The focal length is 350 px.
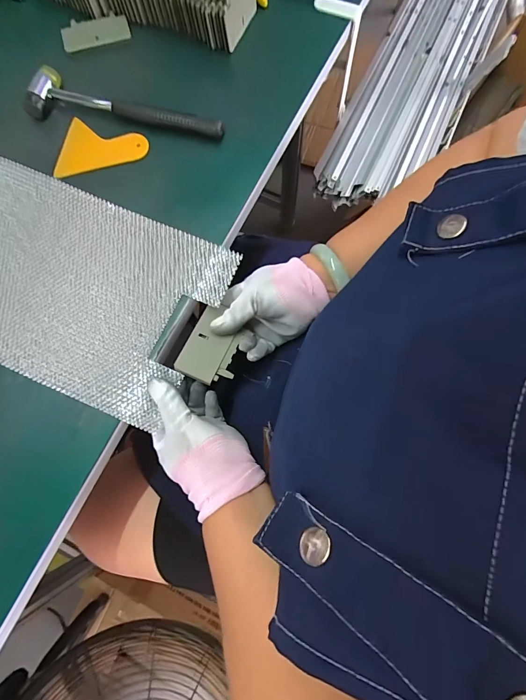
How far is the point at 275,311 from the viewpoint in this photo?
350 mm

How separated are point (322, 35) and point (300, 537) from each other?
0.610 meters

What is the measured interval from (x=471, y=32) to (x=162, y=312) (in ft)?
2.629

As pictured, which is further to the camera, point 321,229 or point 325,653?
point 321,229

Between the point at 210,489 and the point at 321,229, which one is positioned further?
the point at 321,229

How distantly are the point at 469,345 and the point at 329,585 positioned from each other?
11.3cm

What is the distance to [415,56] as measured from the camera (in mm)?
622

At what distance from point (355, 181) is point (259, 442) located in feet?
1.476

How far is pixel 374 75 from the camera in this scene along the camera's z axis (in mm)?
608

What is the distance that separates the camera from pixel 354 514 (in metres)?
0.149

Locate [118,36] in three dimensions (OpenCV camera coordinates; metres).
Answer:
(-0.184, -0.401, 0.449)

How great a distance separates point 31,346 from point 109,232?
0.142 metres

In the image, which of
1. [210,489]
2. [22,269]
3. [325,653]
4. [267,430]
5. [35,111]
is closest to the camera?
[325,653]

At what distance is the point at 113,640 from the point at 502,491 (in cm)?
76.5

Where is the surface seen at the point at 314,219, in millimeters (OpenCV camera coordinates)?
(177, -450, 1216)

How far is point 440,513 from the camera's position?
13.3cm

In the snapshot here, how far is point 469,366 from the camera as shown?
143mm

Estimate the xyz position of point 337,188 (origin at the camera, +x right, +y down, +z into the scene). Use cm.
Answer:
(12.0, -26.0, 56.7)

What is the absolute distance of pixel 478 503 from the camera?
129 mm

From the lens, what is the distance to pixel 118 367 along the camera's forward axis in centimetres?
34.7

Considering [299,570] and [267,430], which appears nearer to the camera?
[299,570]

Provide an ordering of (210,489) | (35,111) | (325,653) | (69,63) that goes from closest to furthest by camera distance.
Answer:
1. (325,653)
2. (210,489)
3. (35,111)
4. (69,63)

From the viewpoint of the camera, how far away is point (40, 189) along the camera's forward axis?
38.8cm
